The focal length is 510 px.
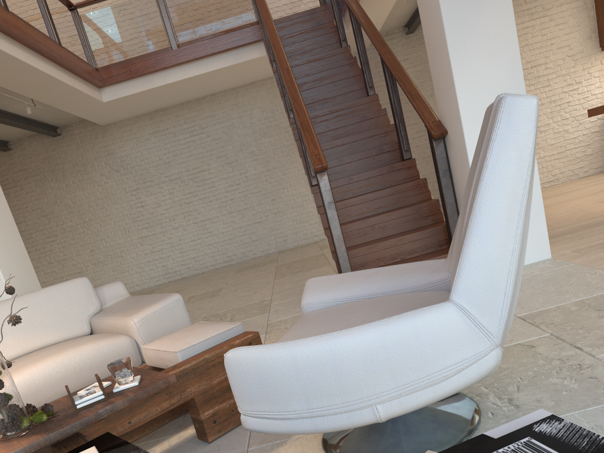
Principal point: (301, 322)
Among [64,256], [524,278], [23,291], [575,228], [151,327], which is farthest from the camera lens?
[64,256]

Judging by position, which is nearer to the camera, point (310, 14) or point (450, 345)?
point (450, 345)

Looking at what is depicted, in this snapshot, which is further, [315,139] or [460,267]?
[315,139]

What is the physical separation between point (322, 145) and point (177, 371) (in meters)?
3.74

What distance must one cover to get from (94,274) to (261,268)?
3.60 m

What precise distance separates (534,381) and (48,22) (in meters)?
6.73

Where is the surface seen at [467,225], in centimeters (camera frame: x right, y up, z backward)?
(44, 26, -138)

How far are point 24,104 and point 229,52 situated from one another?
9.63ft

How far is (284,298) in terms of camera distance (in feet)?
16.0

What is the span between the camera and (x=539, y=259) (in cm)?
363

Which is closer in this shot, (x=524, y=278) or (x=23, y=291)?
(x=524, y=278)

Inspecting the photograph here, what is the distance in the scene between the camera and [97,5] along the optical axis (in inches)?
329

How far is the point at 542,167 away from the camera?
25.1ft

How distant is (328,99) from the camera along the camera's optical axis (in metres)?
5.76

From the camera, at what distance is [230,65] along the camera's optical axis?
7.36 metres

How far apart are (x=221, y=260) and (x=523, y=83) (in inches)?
265

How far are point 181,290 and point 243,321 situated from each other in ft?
11.9

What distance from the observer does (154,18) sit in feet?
23.5

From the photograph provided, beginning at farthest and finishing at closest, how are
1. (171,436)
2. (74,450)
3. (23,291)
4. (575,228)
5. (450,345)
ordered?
(575,228), (23,291), (171,436), (74,450), (450,345)

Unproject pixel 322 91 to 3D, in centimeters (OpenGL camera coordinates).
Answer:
(24, 268, -598)

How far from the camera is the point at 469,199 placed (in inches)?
56.6

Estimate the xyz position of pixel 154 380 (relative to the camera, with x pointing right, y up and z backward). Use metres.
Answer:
(-0.54, -0.22, -1.90)

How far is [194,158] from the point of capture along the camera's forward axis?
897 centimetres
